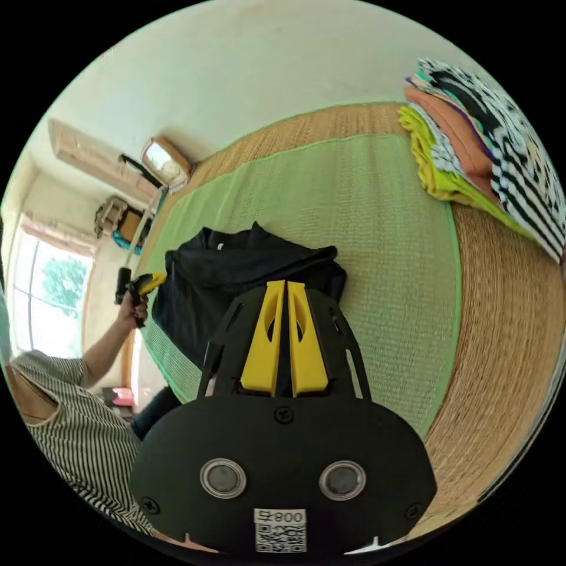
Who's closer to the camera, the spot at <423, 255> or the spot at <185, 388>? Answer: spot at <423, 255>
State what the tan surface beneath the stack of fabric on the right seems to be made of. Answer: It seems to be made of woven straw or a similar plant fiber.
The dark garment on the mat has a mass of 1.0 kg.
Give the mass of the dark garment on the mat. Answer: 1.0 kg
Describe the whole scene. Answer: A black gripper with yellow fingers is held over a dark garment lying on a green mat, with a stack of colorful fabric items off to the right. On the left, a person in a striped top holds a similar yellow-tipped device near a bright window.
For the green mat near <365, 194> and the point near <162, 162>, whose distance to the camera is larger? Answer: point near <162, 162>
